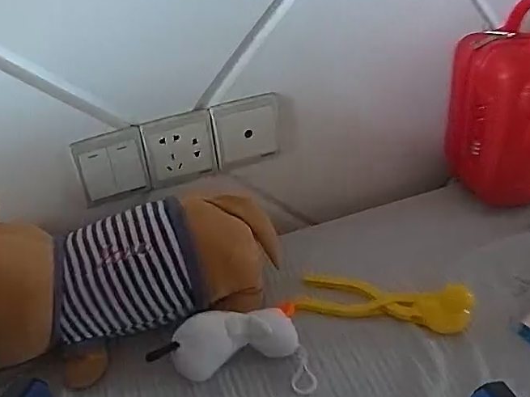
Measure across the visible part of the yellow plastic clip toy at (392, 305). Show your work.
Physical size ≈ 19.4 cm
Edge pixels: (292, 299), (473, 310)
Size in pixels = √((473 − 292)² + (310 − 299)²) = 181 px
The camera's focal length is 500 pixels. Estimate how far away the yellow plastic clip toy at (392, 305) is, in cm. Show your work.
Distance = focal length × physical size / size in pixels = 500 × 19.4 / 181 = 53.6 cm
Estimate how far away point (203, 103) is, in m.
0.557
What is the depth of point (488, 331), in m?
0.478
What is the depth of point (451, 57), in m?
0.631
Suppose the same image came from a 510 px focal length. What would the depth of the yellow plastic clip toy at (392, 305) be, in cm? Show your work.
Distance = focal length × physical size / size in pixels = 510 × 19.4 / 181 = 54.7 cm
